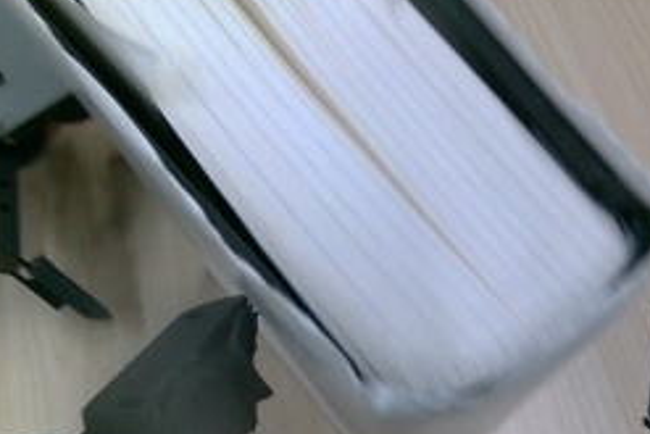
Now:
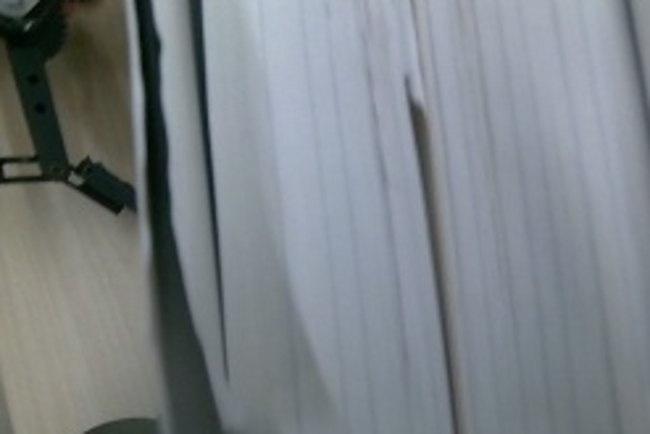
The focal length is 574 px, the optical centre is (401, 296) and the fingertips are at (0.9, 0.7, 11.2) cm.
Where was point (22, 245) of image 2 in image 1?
out of view
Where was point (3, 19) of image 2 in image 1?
out of view
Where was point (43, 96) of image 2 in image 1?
[9, 198]
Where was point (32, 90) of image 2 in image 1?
[1, 192]
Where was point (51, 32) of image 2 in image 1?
[31, 147]
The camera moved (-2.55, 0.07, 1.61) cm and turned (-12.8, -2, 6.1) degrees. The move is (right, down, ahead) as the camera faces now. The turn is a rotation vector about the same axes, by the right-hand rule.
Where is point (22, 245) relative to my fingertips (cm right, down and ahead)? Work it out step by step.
Same point in image 1: out of view, so can't triangulate
Depth by eye ~ 26.7 cm
Right of the camera ~ -17.8 cm
Down from the camera ~ -2.4 cm
From the fingertips = (right, down, depth) - fingertips = (-17.8, -2.4, 26.7) - (0.9, 0.7, 11.2) = (-18.7, -3.1, 15.5) cm
Is that point where the fingertips would close? no
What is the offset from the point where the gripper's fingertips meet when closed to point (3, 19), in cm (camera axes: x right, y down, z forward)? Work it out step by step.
Same point in image 1: out of view, so can't triangulate
Depth by eye ~ 20.0 cm
Right of the camera ~ -14.0 cm
Down from the camera ~ -9.8 cm
From the fingertips = (right, down, depth) - fingertips = (-14.0, -9.8, 20.0) - (0.9, 0.7, 11.2) = (-14.9, -10.5, 8.8) cm
Is that point where the fingertips would close? no
